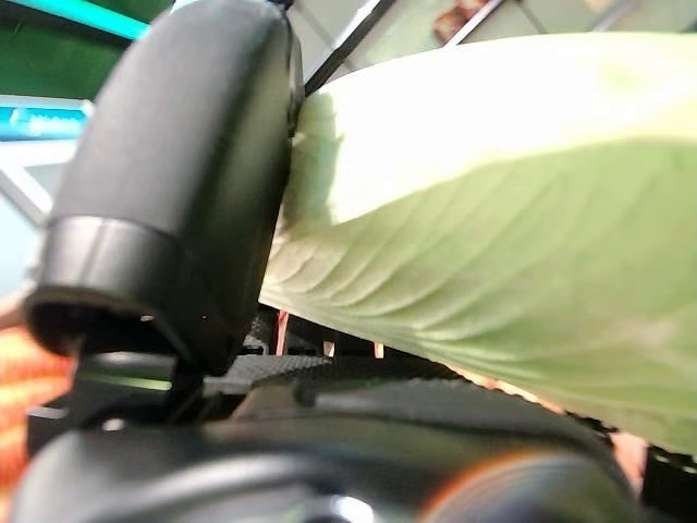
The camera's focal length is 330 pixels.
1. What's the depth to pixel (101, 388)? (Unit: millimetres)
49 millimeters
